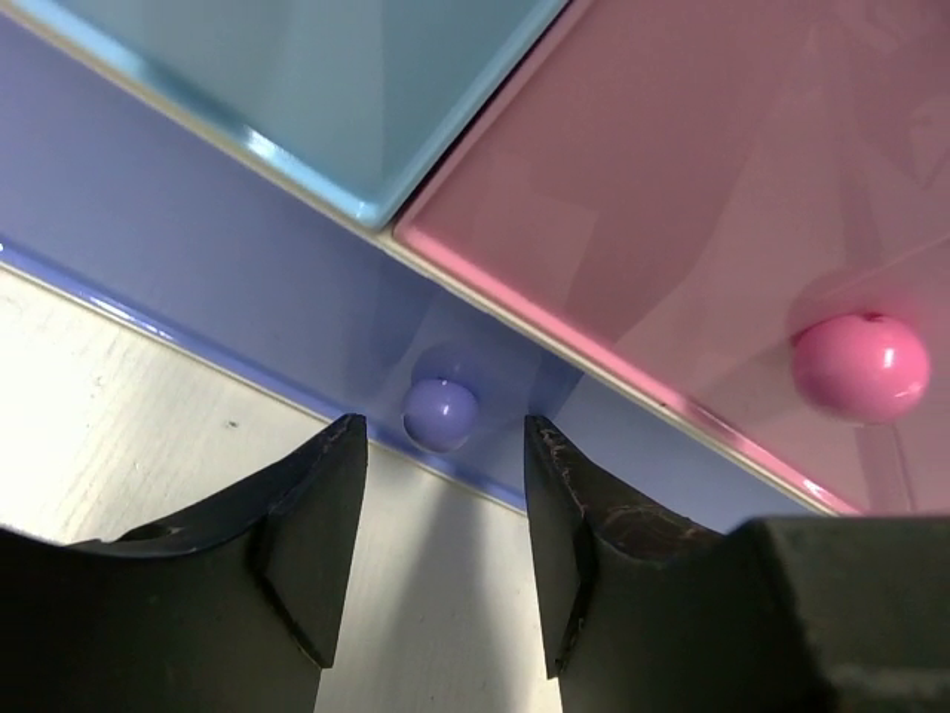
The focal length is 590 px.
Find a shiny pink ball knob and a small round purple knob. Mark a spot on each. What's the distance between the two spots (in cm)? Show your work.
Shiny pink ball knob: pixel (860, 367), depth ≈ 9.1 cm
Small round purple knob: pixel (441, 413), depth ≈ 13.7 cm
Gap across the image ≈ 6.9 cm
Depth gap = 13.7 - 9.1 = 4.6 cm
Total distance = √(gap across the image² + depth gap²) = √(6.9² + 4.6²) = 8.3 cm
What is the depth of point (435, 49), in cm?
6.6
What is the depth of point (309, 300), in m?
0.122
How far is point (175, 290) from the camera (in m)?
0.131
